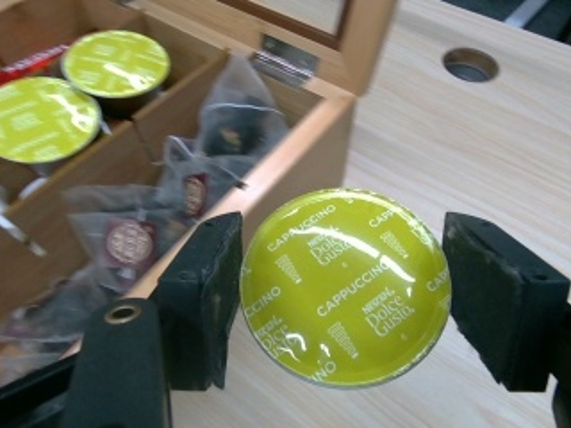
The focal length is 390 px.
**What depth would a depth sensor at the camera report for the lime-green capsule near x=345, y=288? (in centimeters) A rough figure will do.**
9 centimetres

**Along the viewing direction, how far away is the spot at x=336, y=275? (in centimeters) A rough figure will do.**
9 centimetres

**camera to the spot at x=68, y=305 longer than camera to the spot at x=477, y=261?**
yes

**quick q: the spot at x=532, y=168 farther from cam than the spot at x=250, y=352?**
yes

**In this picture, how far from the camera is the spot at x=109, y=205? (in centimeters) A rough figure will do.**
18 centimetres

